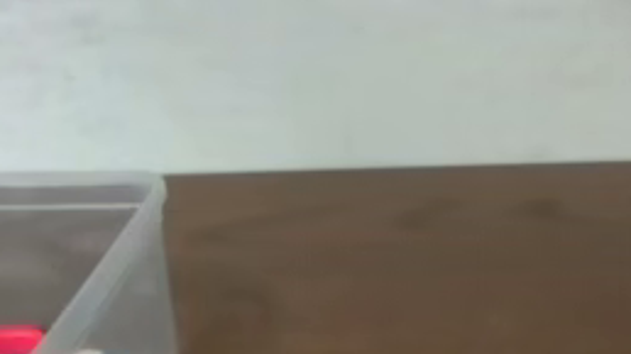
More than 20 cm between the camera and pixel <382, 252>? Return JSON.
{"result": true}
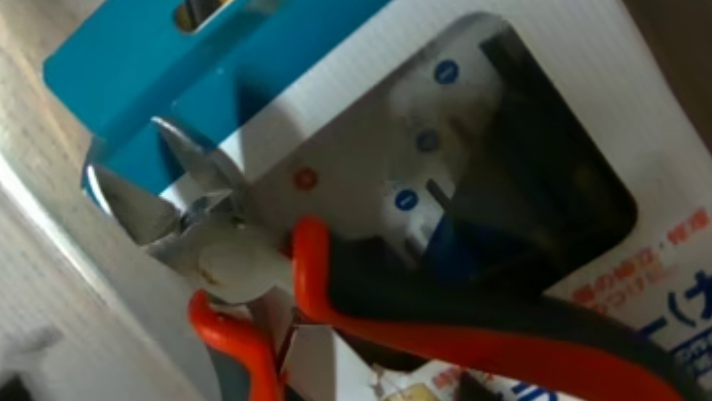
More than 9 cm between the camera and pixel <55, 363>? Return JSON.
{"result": true}
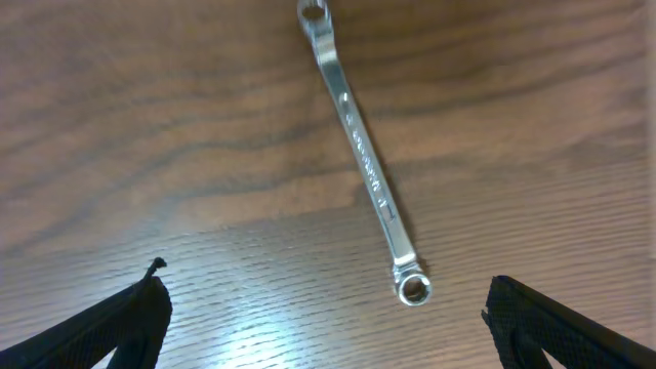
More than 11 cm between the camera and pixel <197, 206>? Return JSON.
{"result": true}
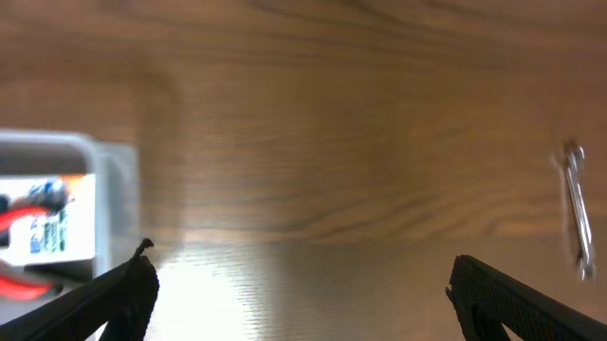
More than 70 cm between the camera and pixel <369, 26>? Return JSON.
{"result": false}
